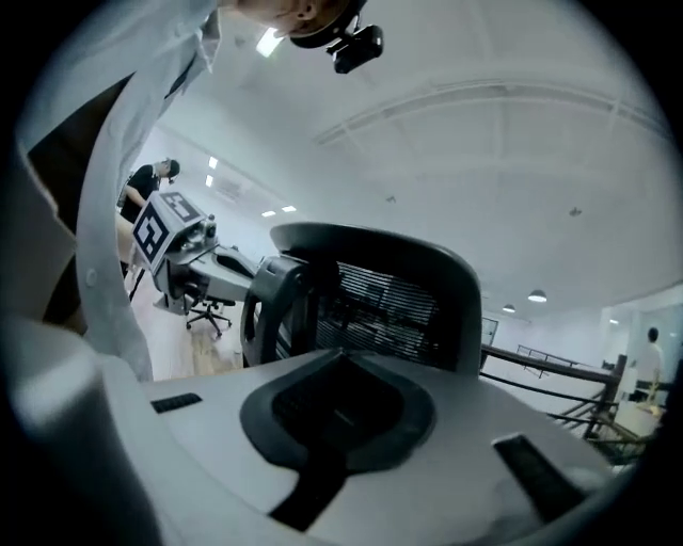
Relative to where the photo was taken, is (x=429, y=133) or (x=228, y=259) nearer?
(x=228, y=259)

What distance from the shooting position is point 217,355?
1.206 meters

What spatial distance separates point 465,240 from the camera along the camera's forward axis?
12.045 feet

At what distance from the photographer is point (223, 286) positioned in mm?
160

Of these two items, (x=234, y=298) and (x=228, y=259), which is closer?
(x=234, y=298)

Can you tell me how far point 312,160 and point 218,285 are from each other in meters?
3.097

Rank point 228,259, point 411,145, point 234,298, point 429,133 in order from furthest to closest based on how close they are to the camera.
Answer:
point 411,145
point 429,133
point 228,259
point 234,298

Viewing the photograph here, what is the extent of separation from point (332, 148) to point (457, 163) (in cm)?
223.3

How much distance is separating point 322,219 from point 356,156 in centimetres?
139.3

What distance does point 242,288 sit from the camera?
17.2 centimetres

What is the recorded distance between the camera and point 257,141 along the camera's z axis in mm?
1876

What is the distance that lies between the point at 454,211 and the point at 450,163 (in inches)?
49.60

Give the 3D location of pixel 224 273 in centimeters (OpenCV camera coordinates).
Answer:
(-14.5, 0.4, 17.0)

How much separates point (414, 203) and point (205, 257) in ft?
13.061

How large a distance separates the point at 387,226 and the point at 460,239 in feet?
6.650

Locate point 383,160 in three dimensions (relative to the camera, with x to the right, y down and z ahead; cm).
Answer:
(73.5, -202.7, 258.8)

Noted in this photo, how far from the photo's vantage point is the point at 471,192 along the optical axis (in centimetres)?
238.3

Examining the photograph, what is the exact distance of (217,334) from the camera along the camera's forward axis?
1541 mm

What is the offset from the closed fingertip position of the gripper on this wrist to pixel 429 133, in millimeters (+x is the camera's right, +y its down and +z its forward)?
(1262, -2053, 1659)

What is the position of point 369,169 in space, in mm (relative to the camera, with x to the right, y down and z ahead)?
(523, -2042, 2909)

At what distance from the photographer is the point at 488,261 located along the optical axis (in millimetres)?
3950

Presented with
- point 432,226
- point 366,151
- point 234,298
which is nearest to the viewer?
point 234,298

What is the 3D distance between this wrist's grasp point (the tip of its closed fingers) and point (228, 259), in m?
0.209

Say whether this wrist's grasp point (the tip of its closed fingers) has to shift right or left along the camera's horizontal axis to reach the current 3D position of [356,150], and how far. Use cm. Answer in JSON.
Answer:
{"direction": "right", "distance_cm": 24.9}

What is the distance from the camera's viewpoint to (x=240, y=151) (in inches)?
71.03

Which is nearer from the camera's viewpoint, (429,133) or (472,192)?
(429,133)
